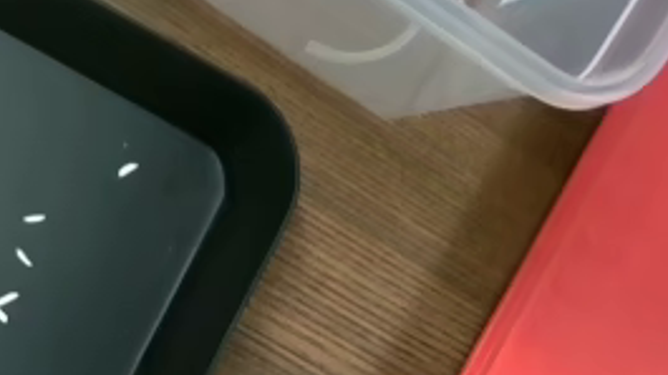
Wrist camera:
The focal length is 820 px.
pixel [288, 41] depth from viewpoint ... 0.248 metres.
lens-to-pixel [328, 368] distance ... 0.262 metres.
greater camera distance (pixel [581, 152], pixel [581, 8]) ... Pixel [581, 152].
